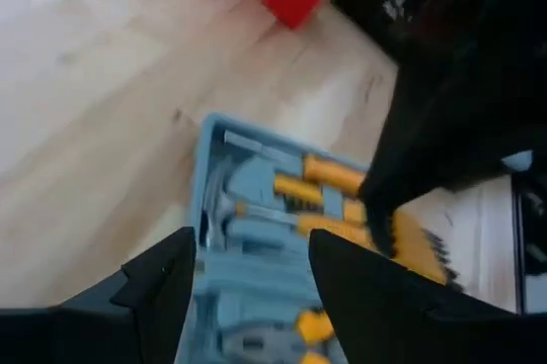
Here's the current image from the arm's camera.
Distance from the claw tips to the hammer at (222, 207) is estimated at 13 cm.
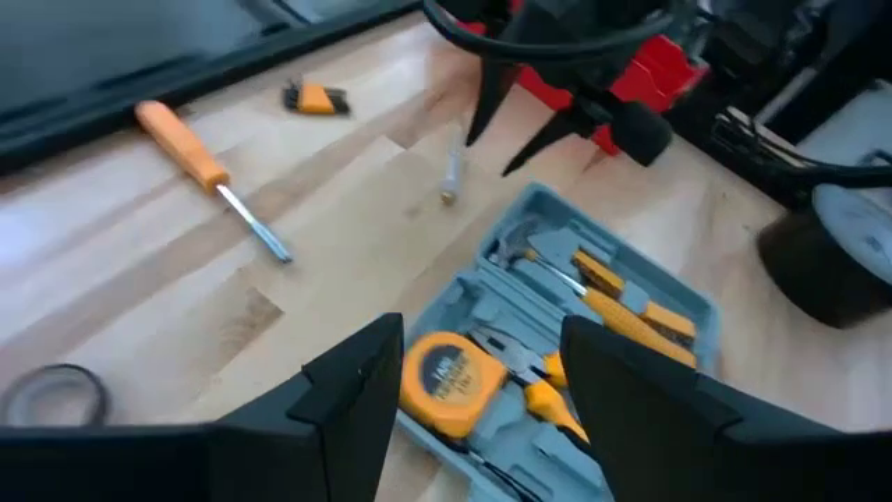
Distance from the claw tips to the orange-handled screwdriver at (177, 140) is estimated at 32 cm.
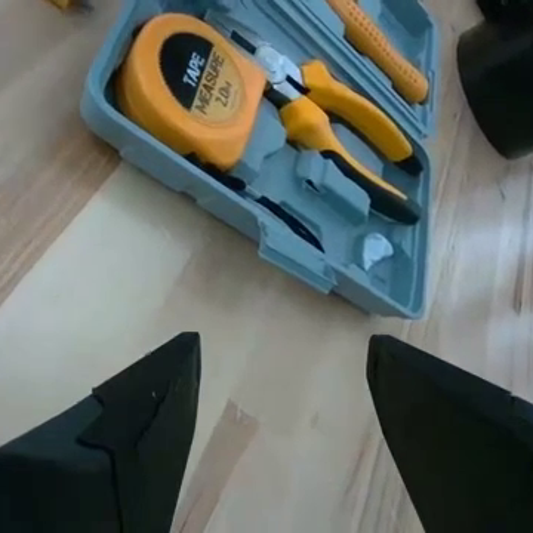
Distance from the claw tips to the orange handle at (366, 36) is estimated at 26 cm.
